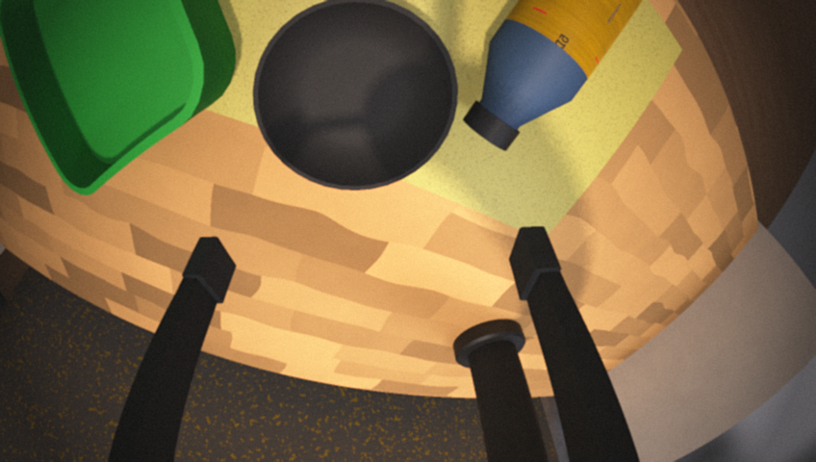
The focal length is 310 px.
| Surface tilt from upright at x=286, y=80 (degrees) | 51 |
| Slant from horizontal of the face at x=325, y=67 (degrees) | 0 |
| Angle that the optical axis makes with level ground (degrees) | 50 |
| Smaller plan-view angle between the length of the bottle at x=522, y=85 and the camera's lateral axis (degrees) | 60 |
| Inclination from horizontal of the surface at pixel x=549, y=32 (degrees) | 34 |
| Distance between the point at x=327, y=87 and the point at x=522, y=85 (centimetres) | 11 |
